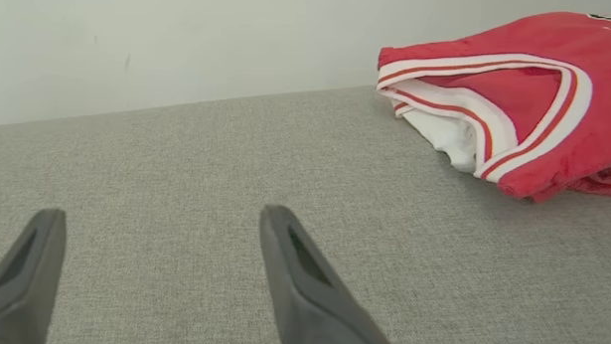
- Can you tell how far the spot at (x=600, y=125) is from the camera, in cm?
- 29.1 centimetres
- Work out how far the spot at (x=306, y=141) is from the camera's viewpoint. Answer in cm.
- 37.8 centimetres
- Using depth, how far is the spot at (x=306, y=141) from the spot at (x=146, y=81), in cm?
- 32.1 centimetres
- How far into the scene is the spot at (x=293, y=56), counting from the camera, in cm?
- 62.4 centimetres
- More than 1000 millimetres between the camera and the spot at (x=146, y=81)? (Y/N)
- N
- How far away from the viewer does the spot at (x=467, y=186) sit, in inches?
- 12.9 inches
